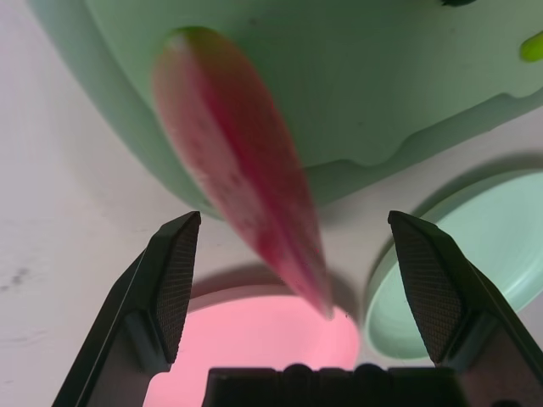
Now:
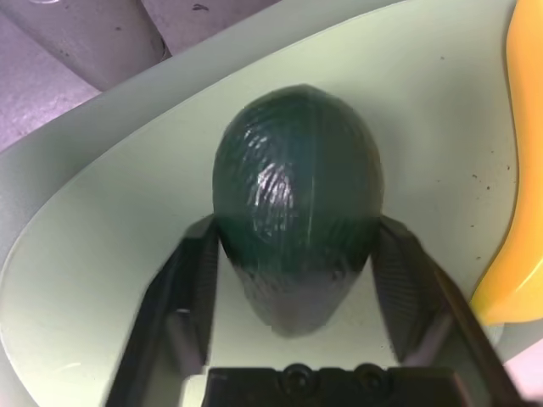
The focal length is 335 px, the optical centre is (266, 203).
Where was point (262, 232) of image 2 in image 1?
moved
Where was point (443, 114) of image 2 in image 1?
out of view
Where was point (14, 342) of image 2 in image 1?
out of view
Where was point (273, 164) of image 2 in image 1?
out of view
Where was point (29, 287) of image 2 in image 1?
out of view
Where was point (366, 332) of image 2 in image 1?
[453, 51]
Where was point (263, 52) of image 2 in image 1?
out of view
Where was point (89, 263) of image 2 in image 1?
out of view
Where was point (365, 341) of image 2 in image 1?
[448, 60]
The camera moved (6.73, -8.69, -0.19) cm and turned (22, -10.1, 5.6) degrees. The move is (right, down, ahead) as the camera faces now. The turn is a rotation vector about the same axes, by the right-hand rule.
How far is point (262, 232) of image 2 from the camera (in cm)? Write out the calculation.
Same point in image 1: it moved, so can't triangulate
Depth: about 9.8 cm
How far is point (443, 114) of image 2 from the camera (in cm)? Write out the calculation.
Same point in image 1: out of view, so can't triangulate
Depth: about 15.3 cm
